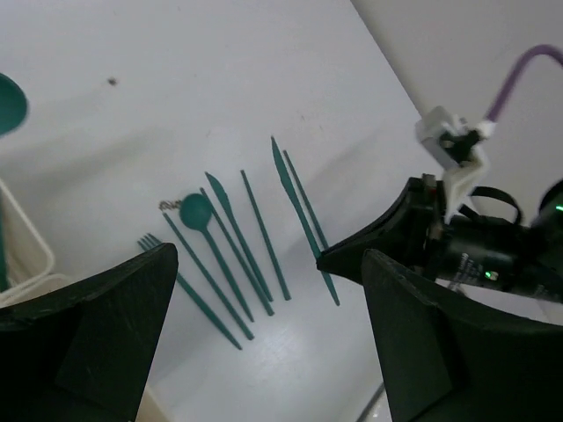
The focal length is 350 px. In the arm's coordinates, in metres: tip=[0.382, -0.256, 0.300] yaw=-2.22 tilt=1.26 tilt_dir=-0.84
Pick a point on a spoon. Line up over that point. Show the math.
Spoon: at (196, 208)
Where the gripper would land: (149, 299)
Offset right in the picture ≈ 0.039 m
Offset up in the picture ≈ 0.109 m
Picture right, in the arm's axes = (cos(yaw), sin(yaw)) = (cos(-2.22), sin(-2.22)) = (-0.605, -0.797)
Picture up, in the arm's axes = (-sin(yaw), cos(yaw)) = (0.797, -0.605)
Move = offset right * picture right + offset up * picture up = 0.039 * (-0.605, -0.797) + 0.109 * (0.797, -0.605) = (0.063, -0.097) m
New position = tip + move = (0.382, -0.256) + (0.063, -0.097) = (0.445, -0.353) m
Distance to move = sqrt(0.063^2 + (-0.097)^2) = 0.116 m
Lined up already (within 0.02 m)? 0.116 >= 0.02, so no
